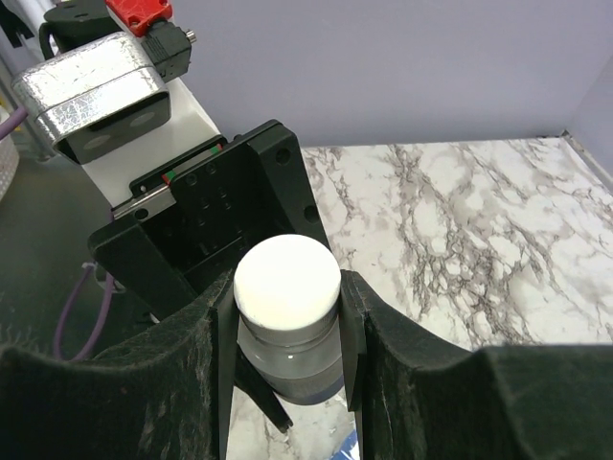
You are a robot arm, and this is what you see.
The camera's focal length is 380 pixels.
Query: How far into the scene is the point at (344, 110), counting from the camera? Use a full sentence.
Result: The estimated depth of the point at (344, 110) from the camera is 71.1 centimeters.
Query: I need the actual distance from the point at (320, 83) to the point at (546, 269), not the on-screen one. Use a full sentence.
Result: The vector from the point at (320, 83) to the point at (546, 269) has a length of 47.1 centimeters.
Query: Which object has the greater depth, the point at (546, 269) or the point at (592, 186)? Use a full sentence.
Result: Measured from the camera, the farther of the point at (546, 269) and the point at (592, 186) is the point at (592, 186).
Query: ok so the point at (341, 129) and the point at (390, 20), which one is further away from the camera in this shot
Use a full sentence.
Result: Of the point at (341, 129) and the point at (390, 20), the one sitting further away is the point at (341, 129).
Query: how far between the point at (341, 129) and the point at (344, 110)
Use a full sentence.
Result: The point at (341, 129) and the point at (344, 110) are 4.2 centimeters apart.
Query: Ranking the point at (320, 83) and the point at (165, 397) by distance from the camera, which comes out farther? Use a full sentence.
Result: Given the point at (320, 83) and the point at (165, 397), the farther one from the lens is the point at (320, 83).
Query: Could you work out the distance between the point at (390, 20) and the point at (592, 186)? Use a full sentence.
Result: The point at (592, 186) lies at a distance from the point at (390, 20) of about 46.6 centimeters.
